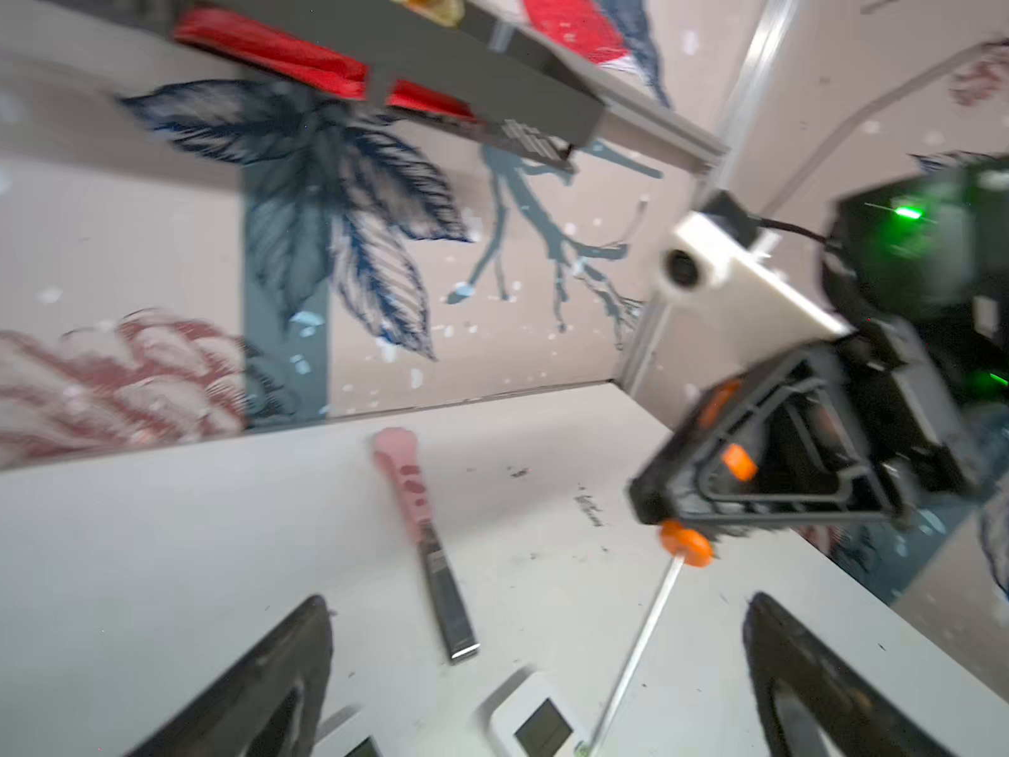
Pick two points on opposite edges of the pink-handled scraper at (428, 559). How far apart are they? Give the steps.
Actual size ≈ 23.0 cm
Endpoints: (388, 428), (460, 661)
Apparent size = sqrt((460 - 388)^2 + (661 - 428)^2) = 244 px
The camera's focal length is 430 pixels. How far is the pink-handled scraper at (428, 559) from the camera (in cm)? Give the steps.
Depth = focal length * actual size / apparent size = 430 * 23.0 / 244 = 40.5 cm
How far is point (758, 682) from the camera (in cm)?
8.8
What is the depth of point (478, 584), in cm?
38.1
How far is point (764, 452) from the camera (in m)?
0.172
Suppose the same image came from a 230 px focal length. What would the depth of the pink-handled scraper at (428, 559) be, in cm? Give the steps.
Depth = focal length * actual size / apparent size = 230 * 23.0 / 244 = 21.7 cm
